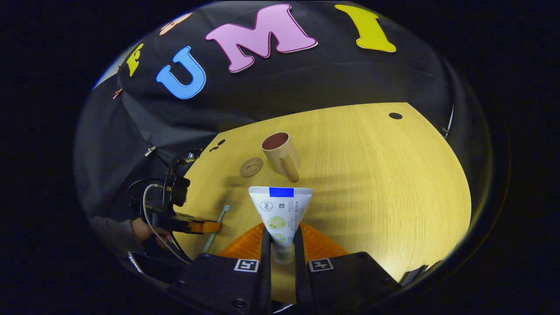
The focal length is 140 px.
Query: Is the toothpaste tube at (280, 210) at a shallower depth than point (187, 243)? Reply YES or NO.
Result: YES
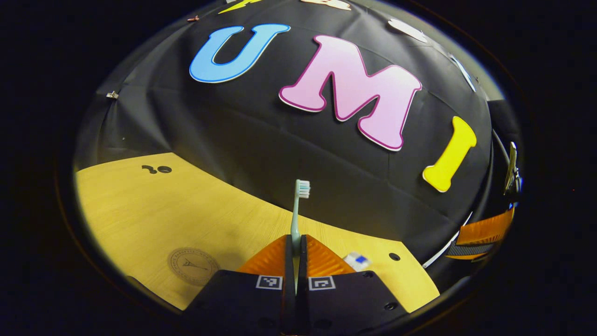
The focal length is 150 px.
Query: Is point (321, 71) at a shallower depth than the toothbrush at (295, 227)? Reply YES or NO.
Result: NO
